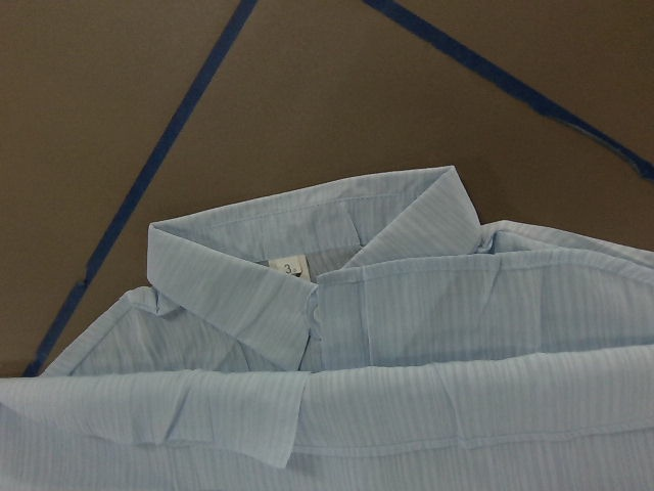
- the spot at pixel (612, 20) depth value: 27 cm
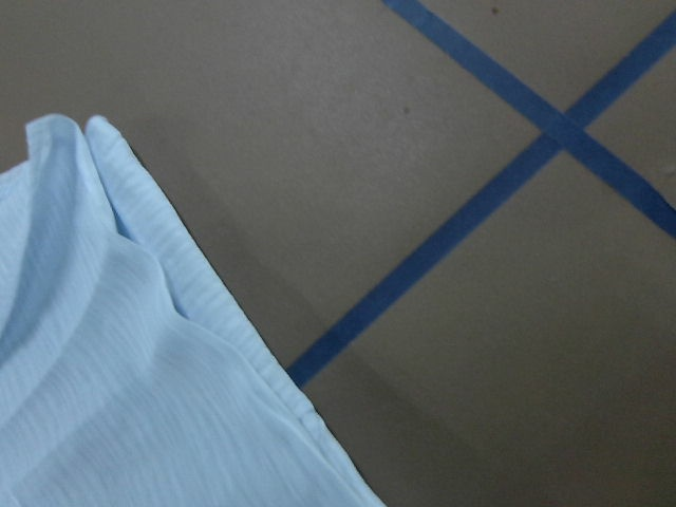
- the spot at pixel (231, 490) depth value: 18 cm
